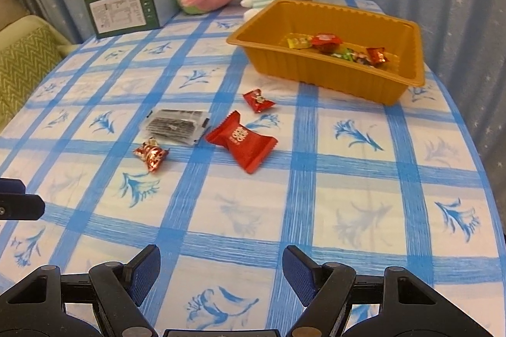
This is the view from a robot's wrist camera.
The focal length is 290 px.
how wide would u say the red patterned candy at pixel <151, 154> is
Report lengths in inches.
Roughly 1.1 in.
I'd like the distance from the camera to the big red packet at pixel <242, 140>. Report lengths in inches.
Roughly 12.1 in.
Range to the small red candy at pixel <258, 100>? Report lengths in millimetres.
Roughly 360 mm.
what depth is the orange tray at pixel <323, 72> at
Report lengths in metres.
Roughly 0.354 m.
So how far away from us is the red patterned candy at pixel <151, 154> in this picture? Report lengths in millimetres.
Roughly 330 mm.
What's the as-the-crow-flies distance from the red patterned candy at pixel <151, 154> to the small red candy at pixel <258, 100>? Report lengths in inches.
Roughly 6.0 in.
